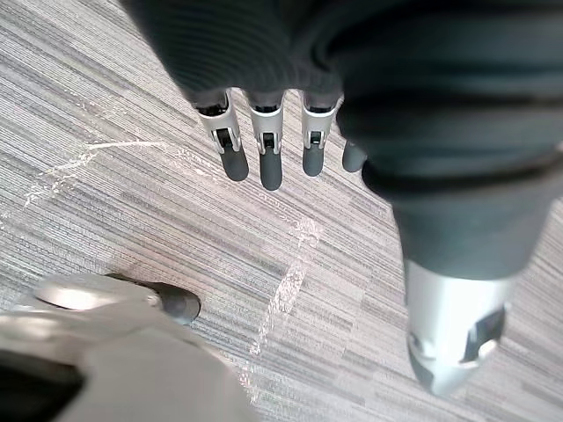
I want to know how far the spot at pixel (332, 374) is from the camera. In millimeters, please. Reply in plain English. The estimated depth of the spot at pixel (332, 374) from the camera is 586 millimeters.
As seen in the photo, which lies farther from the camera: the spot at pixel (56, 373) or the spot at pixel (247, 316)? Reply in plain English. Of the spot at pixel (56, 373) and the spot at pixel (247, 316), the more distant from the viewpoint is the spot at pixel (247, 316).
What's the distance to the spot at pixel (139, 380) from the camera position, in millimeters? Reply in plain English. Relative to the camera, the spot at pixel (139, 380) sits at a depth of 160 millimeters.
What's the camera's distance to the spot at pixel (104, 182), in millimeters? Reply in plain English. The spot at pixel (104, 182) lies at roughly 485 millimeters from the camera.
